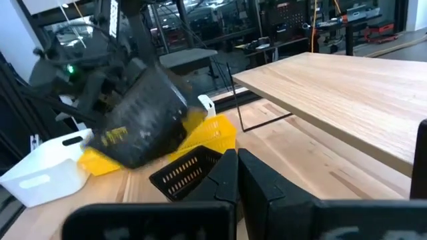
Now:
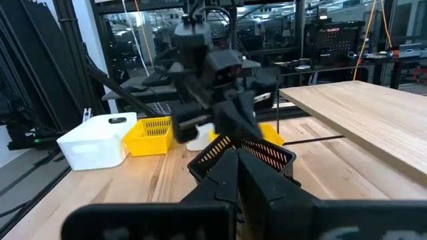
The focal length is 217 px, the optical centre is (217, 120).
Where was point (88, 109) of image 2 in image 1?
[35, 135]
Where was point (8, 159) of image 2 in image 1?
out of view
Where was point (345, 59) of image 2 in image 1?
[301, 31]
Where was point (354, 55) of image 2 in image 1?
[308, 25]
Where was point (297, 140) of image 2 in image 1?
[261, 122]
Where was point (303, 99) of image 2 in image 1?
[255, 82]
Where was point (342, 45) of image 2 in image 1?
[295, 18]
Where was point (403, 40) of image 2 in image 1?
[351, 4]
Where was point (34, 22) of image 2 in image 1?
out of view
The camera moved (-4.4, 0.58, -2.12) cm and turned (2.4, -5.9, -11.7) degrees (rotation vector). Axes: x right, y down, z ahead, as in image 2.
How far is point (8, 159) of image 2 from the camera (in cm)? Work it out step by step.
In image 1: out of view, so can't triangulate
Depth ≈ 255.0 cm
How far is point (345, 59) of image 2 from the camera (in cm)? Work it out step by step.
In image 1: (301, 31)
Lens distortion: small
With the camera's turn undone = (301, 31) rotated by (-2.4, 5.9, 11.7) degrees = (343, 59)
Parallax in x = 343 − 345 = -2 px, too small to triangulate
Depth ≈ 230.8 cm
